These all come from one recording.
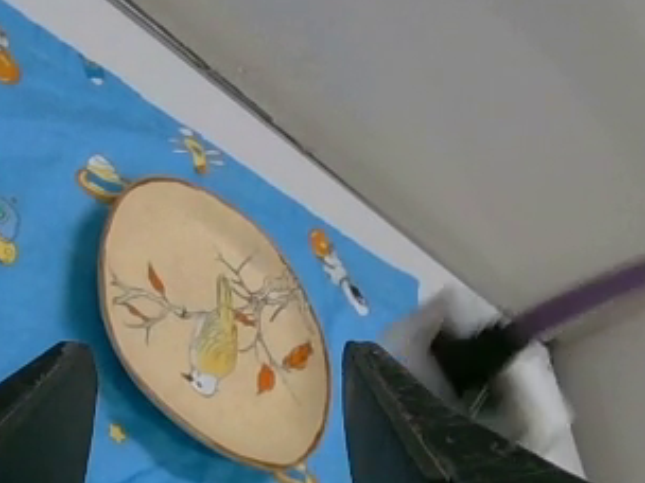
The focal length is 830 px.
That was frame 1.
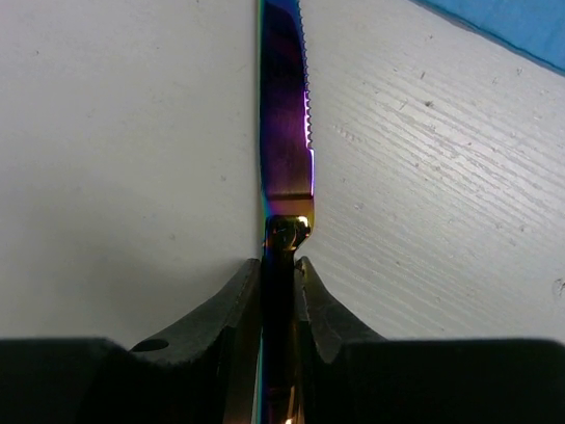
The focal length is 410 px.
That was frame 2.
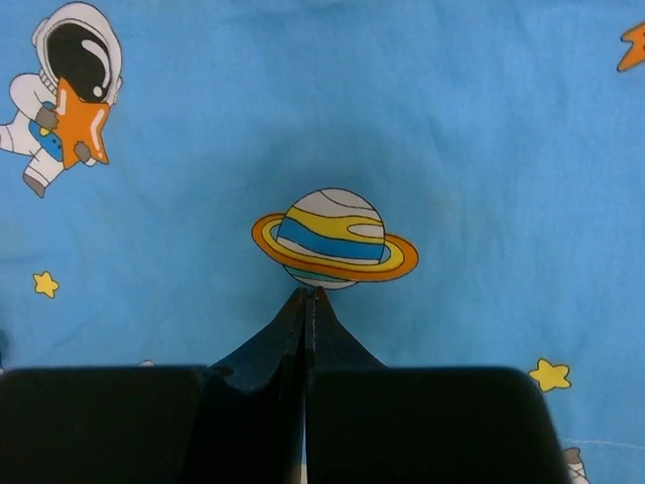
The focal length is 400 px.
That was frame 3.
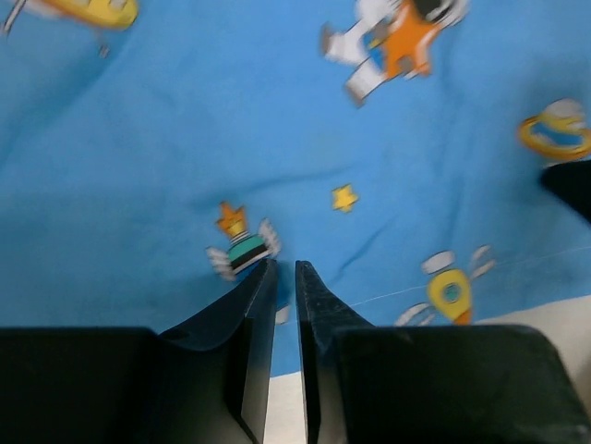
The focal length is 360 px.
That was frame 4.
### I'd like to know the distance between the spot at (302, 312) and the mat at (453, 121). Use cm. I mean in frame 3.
7.5 centimeters

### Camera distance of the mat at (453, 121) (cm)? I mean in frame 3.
12.3 centimeters

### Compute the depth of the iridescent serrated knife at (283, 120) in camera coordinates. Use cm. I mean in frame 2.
13.9 centimeters

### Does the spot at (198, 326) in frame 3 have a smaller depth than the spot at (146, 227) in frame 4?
No

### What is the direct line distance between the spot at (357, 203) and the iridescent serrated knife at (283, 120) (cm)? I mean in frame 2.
4.0 centimeters

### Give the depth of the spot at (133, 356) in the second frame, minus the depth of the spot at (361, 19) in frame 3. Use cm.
-8.1 centimeters

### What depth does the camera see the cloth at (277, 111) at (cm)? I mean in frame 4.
13.8 centimeters

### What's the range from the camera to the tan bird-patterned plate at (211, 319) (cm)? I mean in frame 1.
52.7 centimeters

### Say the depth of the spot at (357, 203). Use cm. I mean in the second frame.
14.8 centimeters

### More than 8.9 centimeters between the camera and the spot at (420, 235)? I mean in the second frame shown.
Yes

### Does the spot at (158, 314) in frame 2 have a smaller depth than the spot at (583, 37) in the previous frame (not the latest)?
No

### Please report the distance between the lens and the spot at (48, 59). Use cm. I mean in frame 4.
11.2 centimeters

